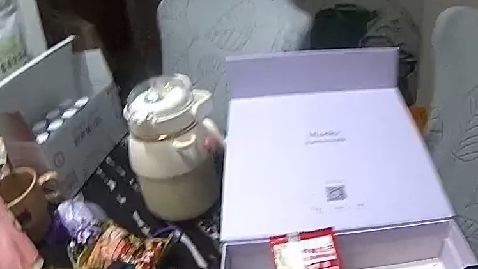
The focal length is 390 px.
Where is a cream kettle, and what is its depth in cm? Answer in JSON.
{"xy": [172, 138], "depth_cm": 39.7}
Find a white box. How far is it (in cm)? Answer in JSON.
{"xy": [55, 77], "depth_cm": 53.2}
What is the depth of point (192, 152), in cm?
41.1
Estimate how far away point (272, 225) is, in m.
0.360
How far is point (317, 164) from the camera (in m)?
0.414
